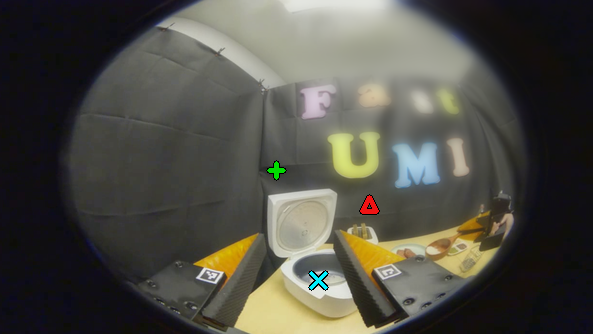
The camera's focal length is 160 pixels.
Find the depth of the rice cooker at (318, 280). roughly 395 millimetres
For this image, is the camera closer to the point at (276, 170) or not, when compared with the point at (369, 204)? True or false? false
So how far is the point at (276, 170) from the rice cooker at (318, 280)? roughly 885 millimetres
